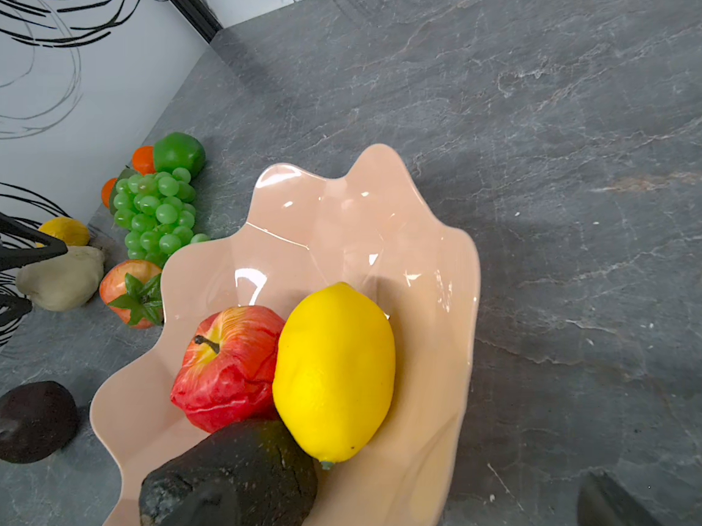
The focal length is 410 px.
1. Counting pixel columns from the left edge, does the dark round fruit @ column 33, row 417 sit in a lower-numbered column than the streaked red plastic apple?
yes
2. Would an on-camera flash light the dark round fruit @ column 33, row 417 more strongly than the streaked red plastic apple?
no
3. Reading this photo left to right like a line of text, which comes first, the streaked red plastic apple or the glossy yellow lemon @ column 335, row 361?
the streaked red plastic apple
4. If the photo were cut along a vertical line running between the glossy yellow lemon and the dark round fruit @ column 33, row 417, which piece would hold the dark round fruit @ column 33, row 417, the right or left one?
left
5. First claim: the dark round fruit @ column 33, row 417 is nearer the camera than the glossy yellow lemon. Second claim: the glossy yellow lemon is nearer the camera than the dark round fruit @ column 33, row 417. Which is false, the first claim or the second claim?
the first claim
